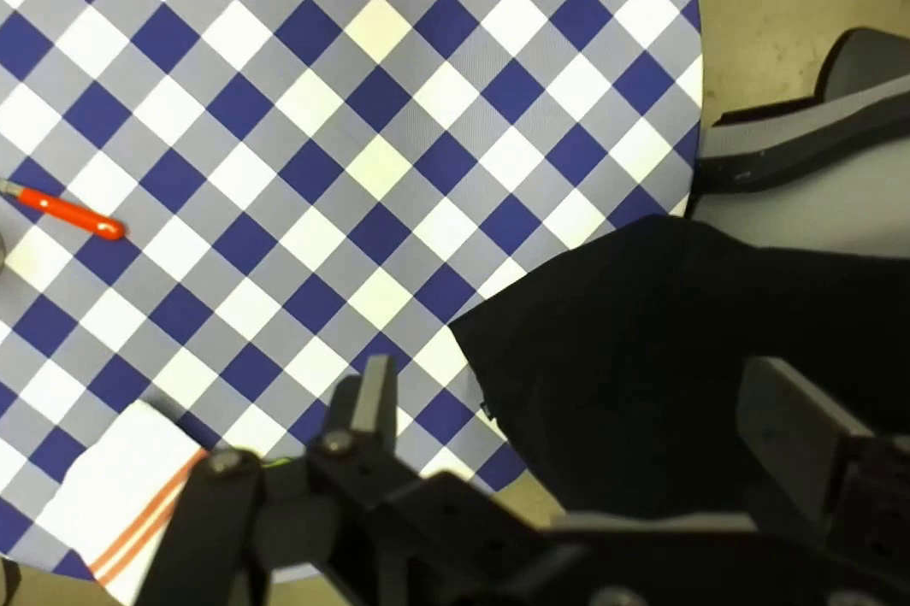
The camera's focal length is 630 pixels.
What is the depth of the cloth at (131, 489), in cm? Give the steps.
Real size ≈ 13.9 cm
Edge pixels: (84, 560), (175, 425)
Size in the image = sqrt((175 - 84)^2 + (560 - 425)^2) = 163 px
Distance = focal length * real size / size in the image = 630 * 13.9 / 163 = 53.7 cm
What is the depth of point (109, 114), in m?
0.535
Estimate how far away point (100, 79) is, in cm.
53.0
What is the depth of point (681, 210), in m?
0.583
